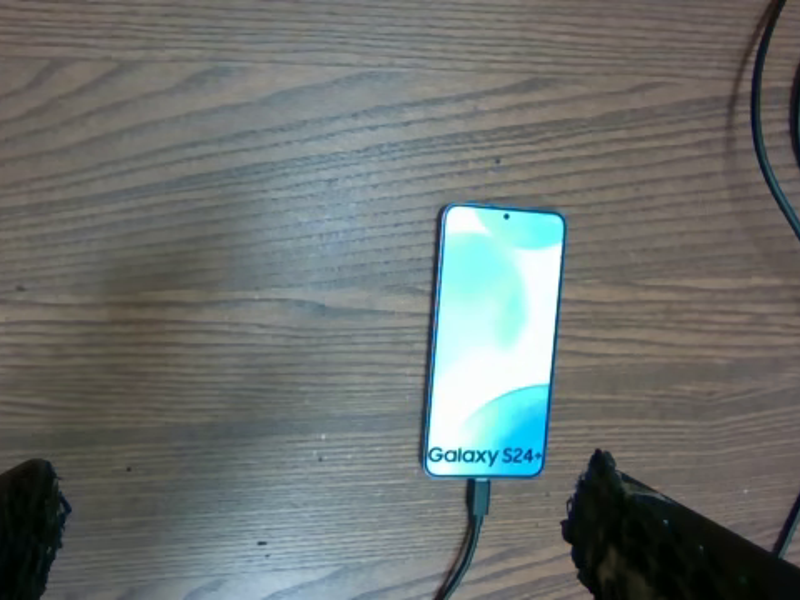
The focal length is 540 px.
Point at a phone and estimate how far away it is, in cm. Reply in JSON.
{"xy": [500, 242], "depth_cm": 30.7}
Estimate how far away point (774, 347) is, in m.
0.351
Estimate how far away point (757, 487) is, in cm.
35.7
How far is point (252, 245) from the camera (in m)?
0.295
